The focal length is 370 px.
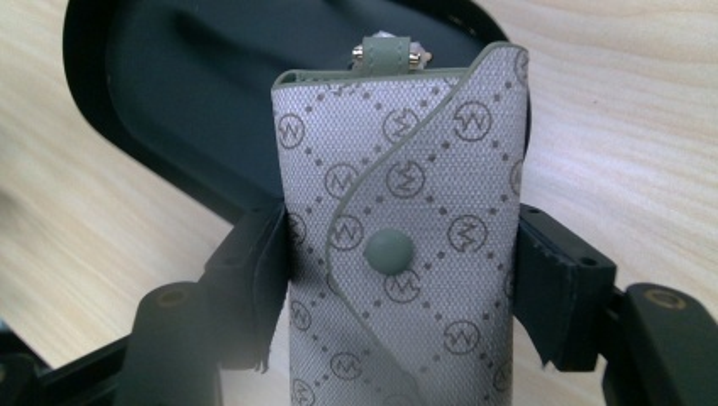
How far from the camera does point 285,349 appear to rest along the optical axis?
21.8 centimetres

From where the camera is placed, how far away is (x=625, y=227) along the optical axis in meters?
0.169

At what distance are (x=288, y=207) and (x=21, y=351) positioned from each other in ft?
1.099

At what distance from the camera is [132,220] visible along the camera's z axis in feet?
0.836

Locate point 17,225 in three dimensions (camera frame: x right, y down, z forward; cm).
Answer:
(-27.0, 1.8, 29.0)

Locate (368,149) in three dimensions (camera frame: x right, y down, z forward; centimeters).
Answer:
(0.2, -1.1, 8.0)

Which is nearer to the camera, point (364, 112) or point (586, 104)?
point (364, 112)

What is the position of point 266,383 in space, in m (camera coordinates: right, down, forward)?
(-0.055, 0.109, 0.221)

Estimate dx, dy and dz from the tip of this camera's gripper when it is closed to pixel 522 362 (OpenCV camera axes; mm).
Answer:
(72, 73, 68)

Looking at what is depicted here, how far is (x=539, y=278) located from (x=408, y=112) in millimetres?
44

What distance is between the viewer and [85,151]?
27.0 centimetres

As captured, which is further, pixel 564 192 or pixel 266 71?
pixel 266 71

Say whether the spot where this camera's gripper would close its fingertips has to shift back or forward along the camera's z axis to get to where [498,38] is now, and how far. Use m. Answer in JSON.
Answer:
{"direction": "forward", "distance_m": 0.052}

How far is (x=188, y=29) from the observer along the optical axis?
0.242 meters

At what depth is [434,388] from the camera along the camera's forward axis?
0.085 metres

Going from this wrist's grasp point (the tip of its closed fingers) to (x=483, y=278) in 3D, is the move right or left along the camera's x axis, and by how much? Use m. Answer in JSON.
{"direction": "right", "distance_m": 0.019}

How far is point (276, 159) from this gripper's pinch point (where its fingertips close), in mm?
127

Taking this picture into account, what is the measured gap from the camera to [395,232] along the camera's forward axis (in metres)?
0.080

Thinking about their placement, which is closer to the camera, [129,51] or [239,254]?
[239,254]

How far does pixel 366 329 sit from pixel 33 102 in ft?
1.133

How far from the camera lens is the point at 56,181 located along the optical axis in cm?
27.8

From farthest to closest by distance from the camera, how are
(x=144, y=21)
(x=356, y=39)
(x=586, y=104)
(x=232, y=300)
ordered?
(x=144, y=21) → (x=356, y=39) → (x=586, y=104) → (x=232, y=300)

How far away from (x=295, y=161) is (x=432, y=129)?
0.031 meters

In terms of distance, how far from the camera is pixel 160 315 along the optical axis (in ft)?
0.198

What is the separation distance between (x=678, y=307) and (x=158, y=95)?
28.2 centimetres

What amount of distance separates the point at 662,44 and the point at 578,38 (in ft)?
0.114

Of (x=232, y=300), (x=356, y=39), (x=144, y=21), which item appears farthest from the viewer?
(x=144, y=21)
